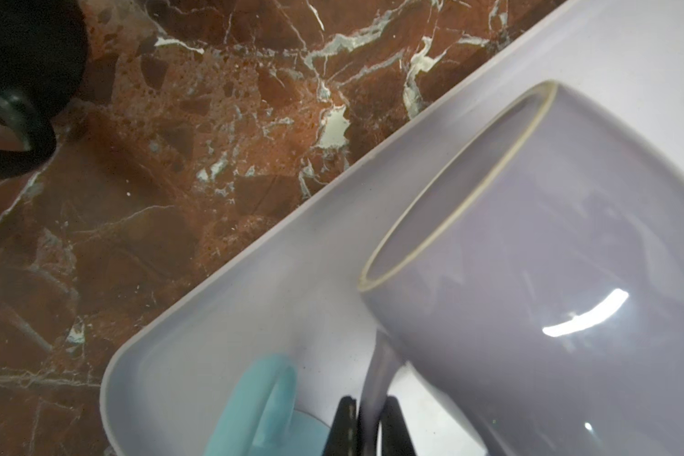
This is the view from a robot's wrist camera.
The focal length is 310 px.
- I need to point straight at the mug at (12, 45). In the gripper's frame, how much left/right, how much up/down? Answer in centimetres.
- Shift 15.3 cm to the left and 9.8 cm up.
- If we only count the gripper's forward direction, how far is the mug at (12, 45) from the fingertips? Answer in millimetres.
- Around 94 mm forward.
